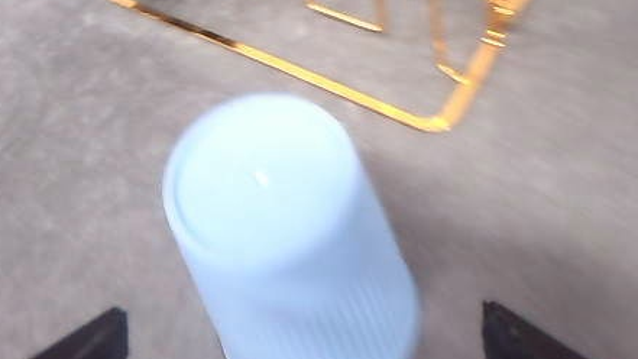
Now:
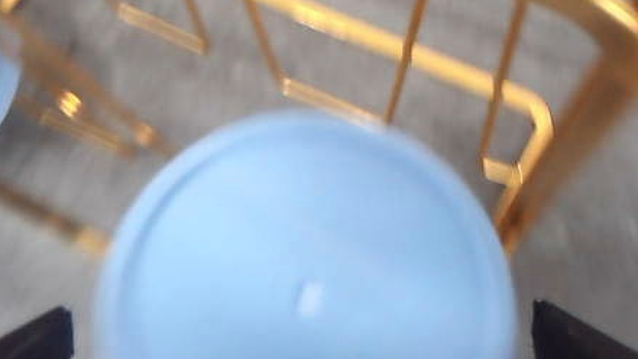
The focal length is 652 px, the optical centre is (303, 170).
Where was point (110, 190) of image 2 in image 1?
[236, 13]
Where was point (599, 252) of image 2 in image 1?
[577, 27]
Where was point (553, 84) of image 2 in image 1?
out of view
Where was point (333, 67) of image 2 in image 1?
out of view
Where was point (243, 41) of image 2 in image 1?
out of view
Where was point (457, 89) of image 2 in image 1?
out of view
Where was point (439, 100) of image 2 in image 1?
out of view
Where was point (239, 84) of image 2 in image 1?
out of view
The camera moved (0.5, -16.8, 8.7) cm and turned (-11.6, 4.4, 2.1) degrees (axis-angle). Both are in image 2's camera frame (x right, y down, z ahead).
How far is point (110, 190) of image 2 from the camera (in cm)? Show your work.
Same point in image 1: (236, 13)
Lens distortion: small
Without the rotation = (236, 13) rotated by (11.6, -4.4, -2.1) degrees = (169, -135)
Parallax in y = -135 - 190 = -325 px
Pixels from centre = -135 - 170 = -305 px
Depth = (focal length * move down - pixels from centre * move ahead) / parallax = (652 * (-16.8) - (-305) * 8.7) / (-325) = (-10953.6 - (-2653.5)) / (-325) = -8300.1 / (-325) = 25.5 cm
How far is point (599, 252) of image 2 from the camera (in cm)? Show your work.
Same point in image 1: (577, 27)
Lens distortion: small
Without the rotation = (577, 27) rotated by (11.6, -4.4, -2.1) degrees = (528, -123)
Parallax in y = -123 - 252 = -375 px
Pixels from centre = -123 - 170 = -293 px
Depth = (focal length * move down - pixels from centre * move ahead) / parallax = (652 * (-16.8) - (-293) * 8.7) / (-375) = (-10953.6 - (-2549.1)) / (-375) = -8404.5 / (-375) = 22.4 cm
